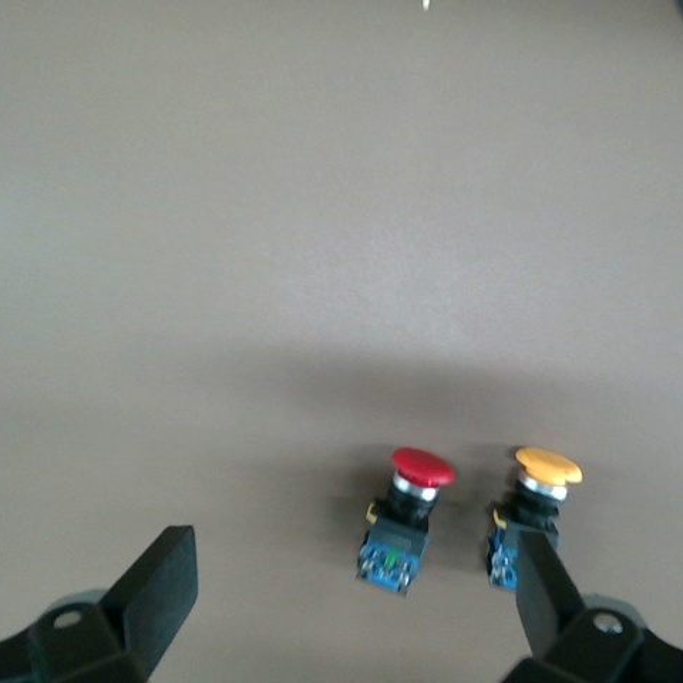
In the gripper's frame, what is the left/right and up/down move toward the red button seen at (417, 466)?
2.4 cm right, 2.9 cm down
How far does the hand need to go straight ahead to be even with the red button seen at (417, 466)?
about 15.2 cm
